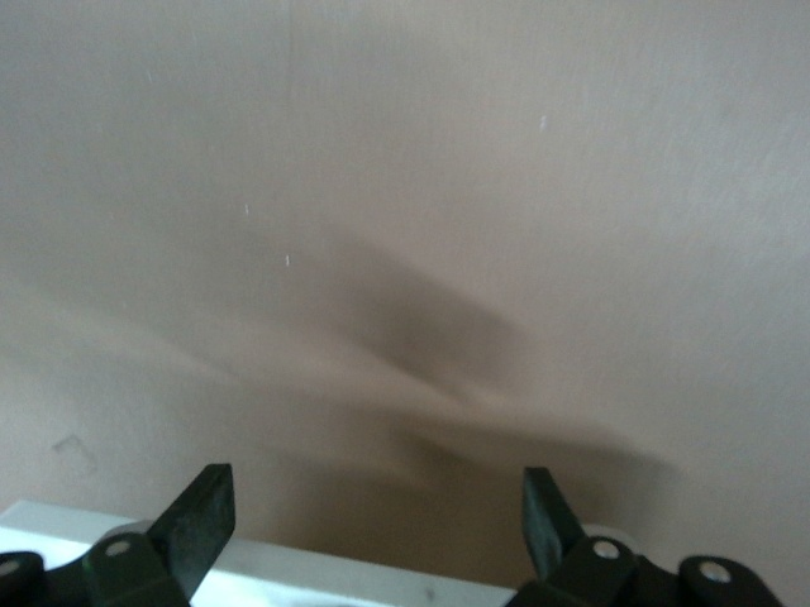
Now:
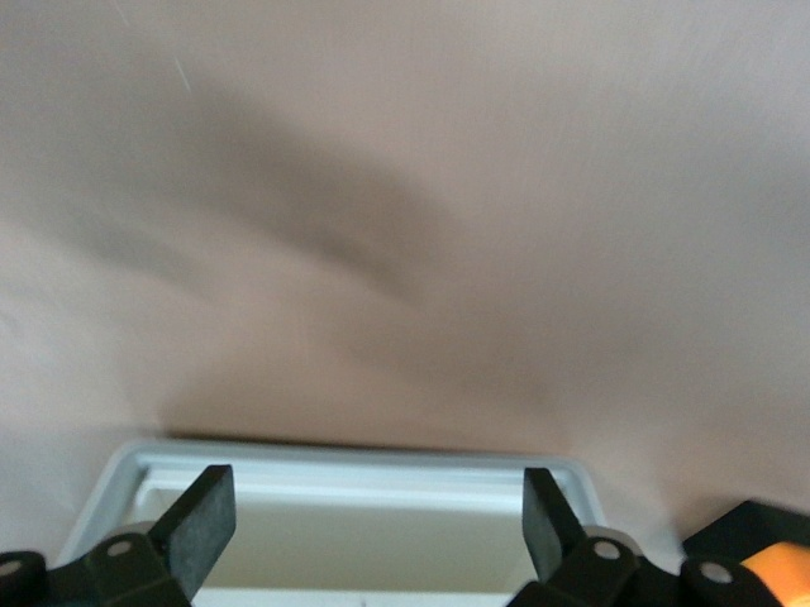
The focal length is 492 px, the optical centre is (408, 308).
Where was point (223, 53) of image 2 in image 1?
[328, 251]
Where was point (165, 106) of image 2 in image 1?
[271, 290]
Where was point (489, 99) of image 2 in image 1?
[566, 302]
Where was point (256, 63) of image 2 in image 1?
[354, 261]
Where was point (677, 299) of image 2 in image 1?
[784, 520]
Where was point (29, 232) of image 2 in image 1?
[133, 383]
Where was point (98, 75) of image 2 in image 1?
[222, 262]
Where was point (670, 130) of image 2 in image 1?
[756, 342]
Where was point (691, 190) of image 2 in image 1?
[787, 402]
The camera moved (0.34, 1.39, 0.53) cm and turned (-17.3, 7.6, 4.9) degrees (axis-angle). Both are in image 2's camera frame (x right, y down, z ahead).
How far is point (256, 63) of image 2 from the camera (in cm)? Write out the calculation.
Match in image 1: (354, 261)
Lens distortion: small
Corrected for the turn = (354, 261) rotated by (17.3, -7.6, -4.9) degrees = (268, 107)
Shift in y = 107 − 63 = 44 px
Pixels from centre = 107 − 308 = -201 px
Depth = (focal length × move down − pixels from centre × move ahead) / shift = (492 × 1.39 − (-201) × 0.53) / 44 = (683.88 − (-106.53)) / 44 = 790.41 / 44 = 18.0 cm
